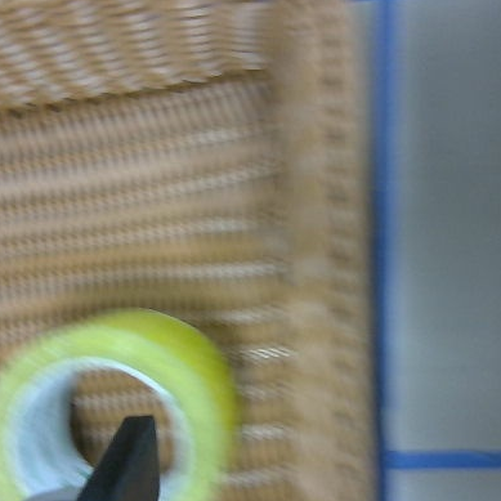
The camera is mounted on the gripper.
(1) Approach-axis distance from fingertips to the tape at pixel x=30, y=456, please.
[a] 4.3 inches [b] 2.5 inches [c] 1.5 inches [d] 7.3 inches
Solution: [a]
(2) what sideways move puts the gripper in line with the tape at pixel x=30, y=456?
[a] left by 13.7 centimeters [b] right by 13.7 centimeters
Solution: [a]
